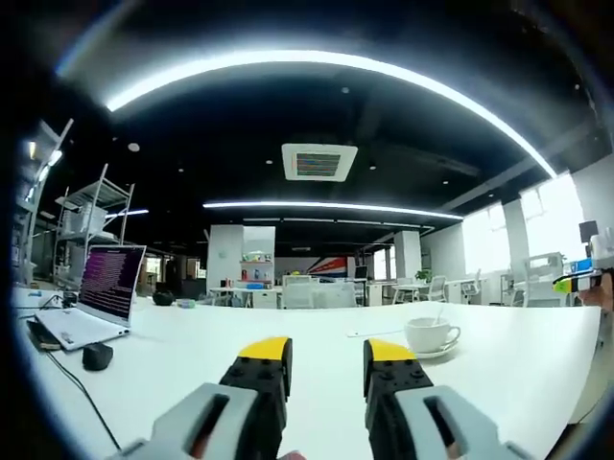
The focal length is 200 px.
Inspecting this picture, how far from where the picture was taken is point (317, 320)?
2.648ft

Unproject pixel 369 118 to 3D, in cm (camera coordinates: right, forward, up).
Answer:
(54.6, 192.8, 148.3)

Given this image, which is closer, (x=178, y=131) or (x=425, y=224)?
(x=178, y=131)

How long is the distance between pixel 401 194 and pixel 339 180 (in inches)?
59.30

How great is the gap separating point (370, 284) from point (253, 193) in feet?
12.134

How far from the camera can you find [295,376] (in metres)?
0.302

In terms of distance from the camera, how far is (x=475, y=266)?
14.001ft

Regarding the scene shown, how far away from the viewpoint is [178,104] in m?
1.367

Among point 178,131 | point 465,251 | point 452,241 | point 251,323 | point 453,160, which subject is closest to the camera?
point 251,323

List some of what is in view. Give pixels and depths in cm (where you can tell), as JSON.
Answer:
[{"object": "dark mouse", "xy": [97, 356]}, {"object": "white cup", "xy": [429, 334], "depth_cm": 32.6}, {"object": "black cable", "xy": [86, 394]}, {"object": "white table", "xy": [192, 370], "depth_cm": 25.7}, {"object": "open laptop", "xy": [101, 291]}]

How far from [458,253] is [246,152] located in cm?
572.0

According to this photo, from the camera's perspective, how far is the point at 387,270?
17.925 feet

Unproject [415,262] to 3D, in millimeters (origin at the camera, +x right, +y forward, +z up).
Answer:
(2769, 5528, -427)

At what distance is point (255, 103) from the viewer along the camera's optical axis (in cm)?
164.9

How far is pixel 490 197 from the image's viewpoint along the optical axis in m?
3.488

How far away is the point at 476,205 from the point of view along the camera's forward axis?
4026 millimetres

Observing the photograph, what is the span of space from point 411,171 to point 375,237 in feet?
9.747

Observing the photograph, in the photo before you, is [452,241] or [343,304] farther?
[452,241]
